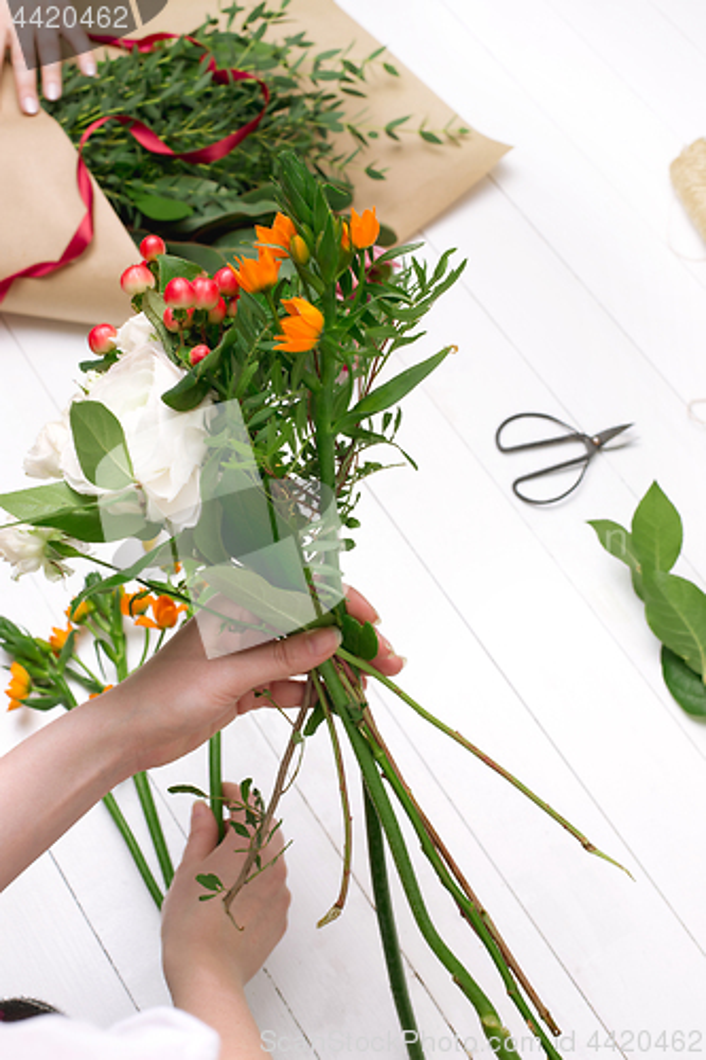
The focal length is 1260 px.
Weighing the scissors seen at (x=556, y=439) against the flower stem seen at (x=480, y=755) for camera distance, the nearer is the flower stem.
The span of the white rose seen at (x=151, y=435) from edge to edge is 0.097 metres.
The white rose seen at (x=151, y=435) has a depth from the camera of 0.580 metres.
